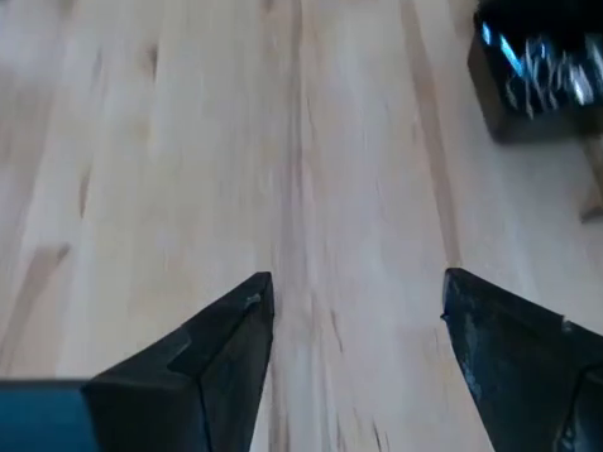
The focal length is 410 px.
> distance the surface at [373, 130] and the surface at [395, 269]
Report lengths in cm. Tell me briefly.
Approximately 11.2 centimetres.
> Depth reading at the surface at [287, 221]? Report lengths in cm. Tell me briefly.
Estimated at 29.6 centimetres.
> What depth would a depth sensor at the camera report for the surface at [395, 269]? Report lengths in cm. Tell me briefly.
It's roughly 27.4 centimetres from the lens.
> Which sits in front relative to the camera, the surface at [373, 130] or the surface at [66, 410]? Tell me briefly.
The surface at [66, 410] is closer to the camera.
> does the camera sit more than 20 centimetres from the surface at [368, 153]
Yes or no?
yes
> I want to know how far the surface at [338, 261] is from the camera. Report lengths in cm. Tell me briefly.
Roughly 28.0 centimetres from the viewpoint.
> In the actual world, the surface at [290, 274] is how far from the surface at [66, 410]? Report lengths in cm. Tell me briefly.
Somewhere around 24.5 centimetres.
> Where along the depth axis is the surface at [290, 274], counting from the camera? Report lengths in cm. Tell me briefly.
Approximately 28.1 centimetres.
